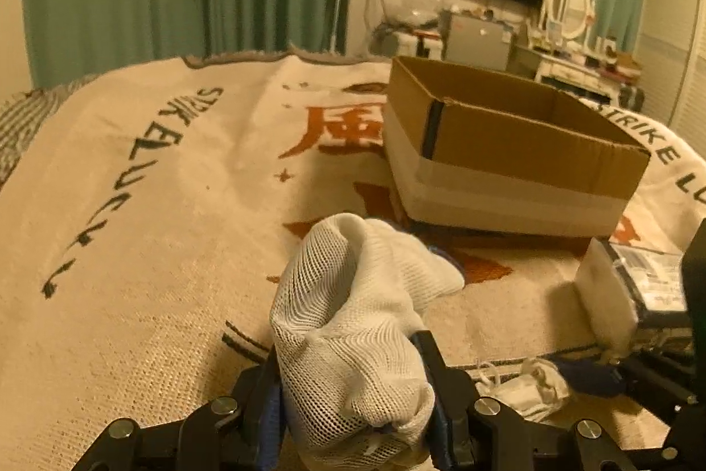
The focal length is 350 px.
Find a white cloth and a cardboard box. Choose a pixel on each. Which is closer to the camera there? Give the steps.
White cloth: at (357, 285), depth: about 9.9 cm
Cardboard box: at (484, 149), depth: about 20.4 cm
Depths: 9.9 < 20.4
Closer to the camera: white cloth
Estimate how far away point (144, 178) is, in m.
0.25
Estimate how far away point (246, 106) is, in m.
0.43
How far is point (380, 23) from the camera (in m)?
1.82
